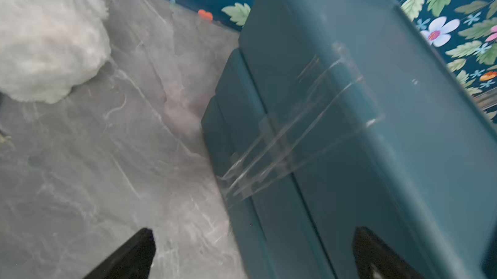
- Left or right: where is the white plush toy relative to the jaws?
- left
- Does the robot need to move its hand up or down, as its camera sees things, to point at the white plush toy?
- up
